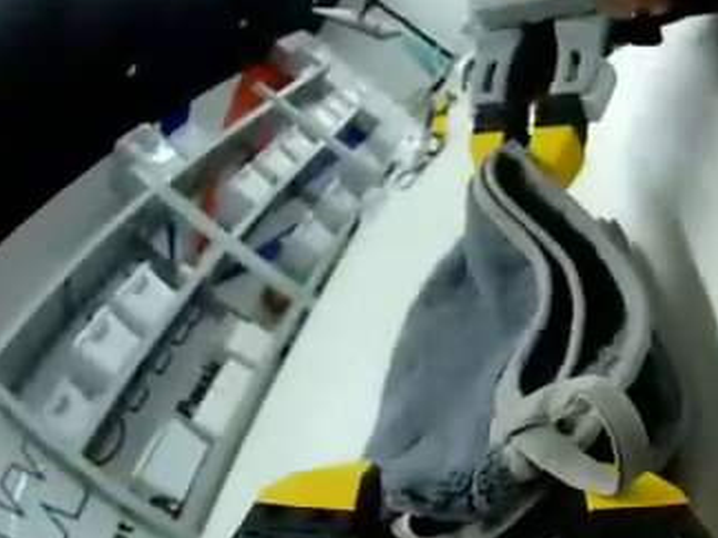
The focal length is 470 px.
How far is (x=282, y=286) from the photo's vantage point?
2734 millimetres

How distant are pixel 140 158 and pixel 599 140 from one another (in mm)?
2927

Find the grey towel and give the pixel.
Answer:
(508, 337)

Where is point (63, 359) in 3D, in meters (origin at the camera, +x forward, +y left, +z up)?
(2.344, 1.780, -0.523)

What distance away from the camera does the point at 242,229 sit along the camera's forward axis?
9.296ft

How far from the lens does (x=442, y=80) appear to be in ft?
6.824

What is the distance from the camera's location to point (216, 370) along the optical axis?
2.915 meters

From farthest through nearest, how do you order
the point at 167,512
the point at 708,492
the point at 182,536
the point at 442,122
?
the point at 167,512
the point at 182,536
the point at 442,122
the point at 708,492

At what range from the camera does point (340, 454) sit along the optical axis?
1.440 ft

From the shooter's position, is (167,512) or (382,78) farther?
(382,78)

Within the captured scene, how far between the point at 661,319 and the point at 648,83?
0.857 ft

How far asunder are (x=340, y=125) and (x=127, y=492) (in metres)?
3.347

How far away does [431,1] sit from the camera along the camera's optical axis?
5.062 metres

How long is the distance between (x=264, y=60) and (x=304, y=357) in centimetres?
473.8

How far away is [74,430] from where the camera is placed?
5.945 feet

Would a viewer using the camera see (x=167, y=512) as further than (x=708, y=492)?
Yes

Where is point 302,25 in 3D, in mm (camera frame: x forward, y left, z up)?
(5246, 821, 2956)

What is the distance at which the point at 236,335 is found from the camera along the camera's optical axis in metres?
2.720
